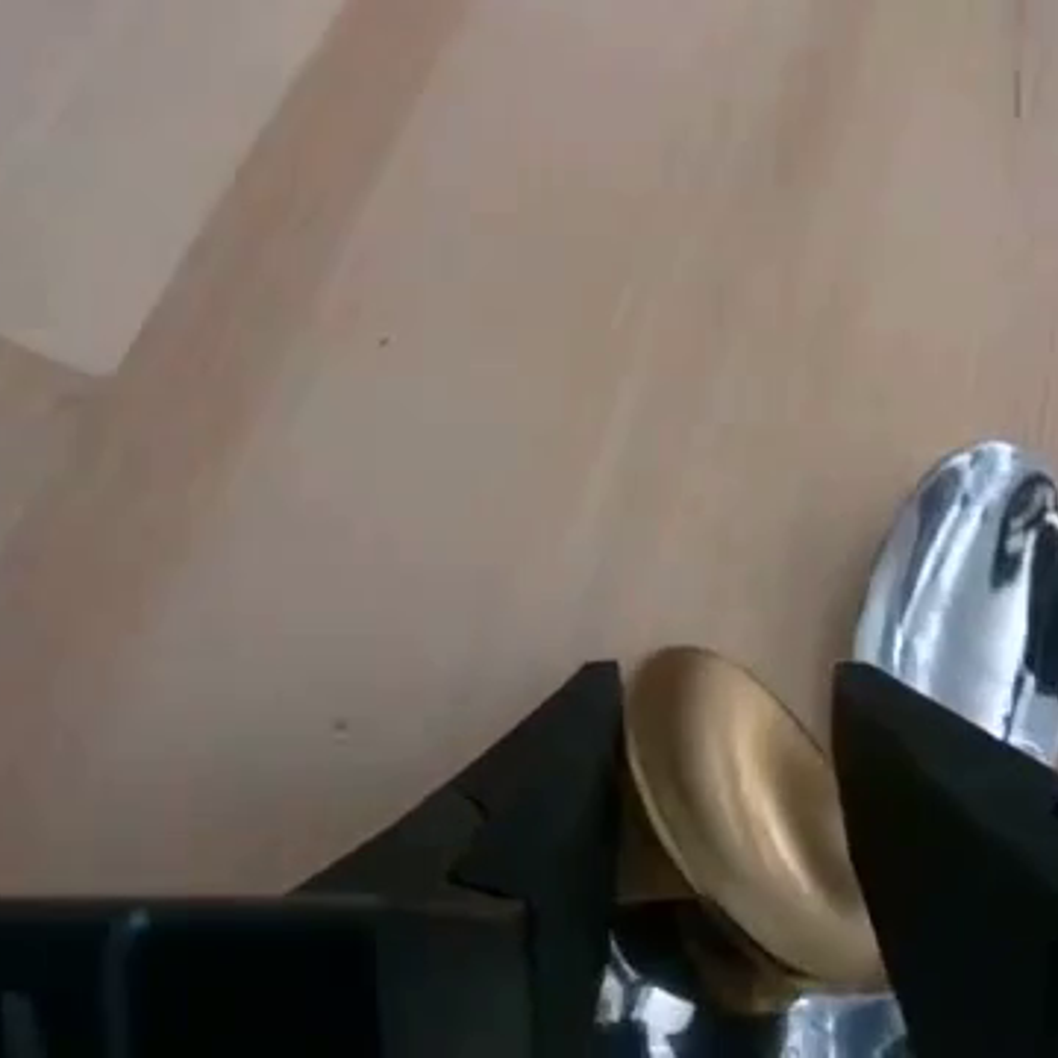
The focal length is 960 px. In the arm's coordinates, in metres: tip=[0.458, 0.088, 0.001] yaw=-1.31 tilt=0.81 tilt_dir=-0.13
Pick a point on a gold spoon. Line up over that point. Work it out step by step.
Gold spoon: pixel (730, 794)
Going straight down, the gripper lands at: (744, 695)
Error right in the image ≈ -0.009 m
Error up in the image ≈ -0.013 m
Image right, in the arm's axes = (cos(yaw), sin(yaw)) = (cos(-1.31), sin(-1.31)) = (0.258, -0.966)
Image up, in the arm's axes = (-sin(yaw), cos(yaw)) = (0.966, 0.258)
Move = error right * image right + error up * image up = -0.009 * (0.258, -0.966) + (-0.013) * (0.966, 0.258) = (-0.015, 0.005) m
Target = tip + move = (0.458, 0.088) + (-0.015, 0.005) = (0.443, 0.093) m
Length of the move = sqrt((-0.015)^2 + 0.005^2) = 0.016 m
Lined up before the move (within 0.02 m)? 0.016 < 0.02, so yes
